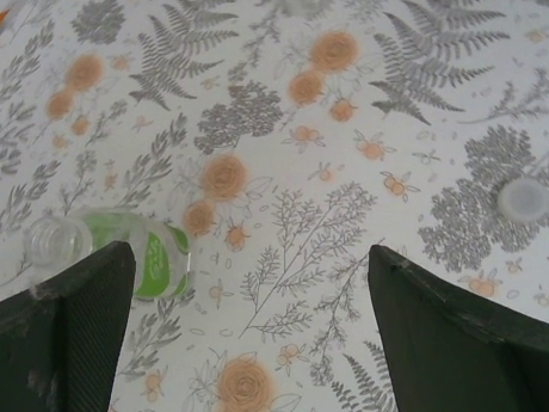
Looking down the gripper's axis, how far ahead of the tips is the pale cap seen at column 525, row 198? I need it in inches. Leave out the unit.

5.1

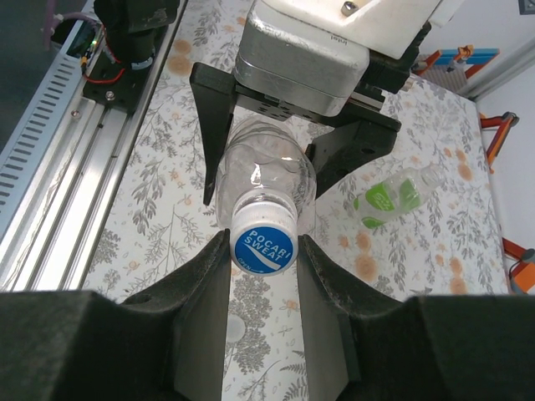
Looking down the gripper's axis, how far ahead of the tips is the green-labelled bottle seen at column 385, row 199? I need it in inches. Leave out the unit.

8.6

